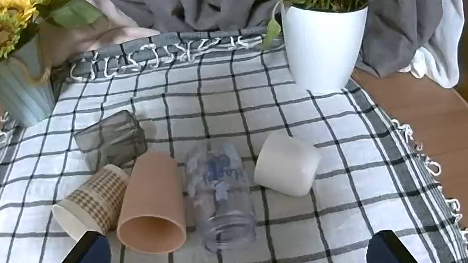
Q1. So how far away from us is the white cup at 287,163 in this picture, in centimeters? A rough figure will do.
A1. 36 cm.

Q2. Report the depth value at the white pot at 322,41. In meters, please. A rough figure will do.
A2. 0.46 m.

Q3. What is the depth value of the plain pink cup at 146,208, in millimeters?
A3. 314 mm.

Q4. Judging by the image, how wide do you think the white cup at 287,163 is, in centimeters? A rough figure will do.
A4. 7 cm.

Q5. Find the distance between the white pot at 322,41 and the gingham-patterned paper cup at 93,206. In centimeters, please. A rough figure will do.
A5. 39 cm.

